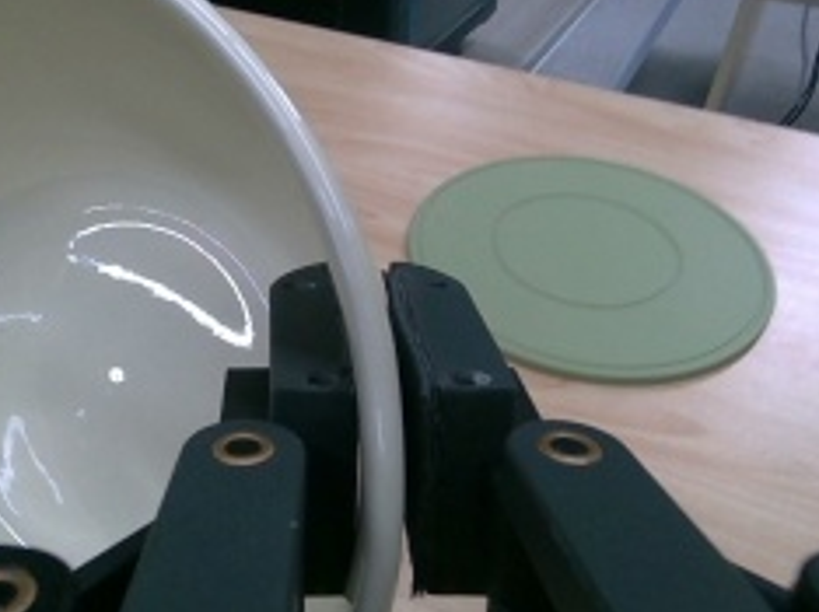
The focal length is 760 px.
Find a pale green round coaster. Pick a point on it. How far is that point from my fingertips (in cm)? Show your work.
Where the fingertips would meet: pixel (359, 327), depth: about 11.2 cm
Pale green round coaster: pixel (617, 278), depth: about 33.4 cm
Ahead = object depth - fingertip depth = 33.4 - 11.2 = 22.2 cm
Right of the fingertips: about 13.1 cm
Down from the fingertips: about -0.9 cm
Distance = sqrt(ahead^2 + right^2 + down^2) = sqrt(22.2^2 + 13.1^2 + (-0.9)^2) = 25.8 cm
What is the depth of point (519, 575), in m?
0.069
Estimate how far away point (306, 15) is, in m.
1.415
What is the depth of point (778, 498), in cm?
25.4
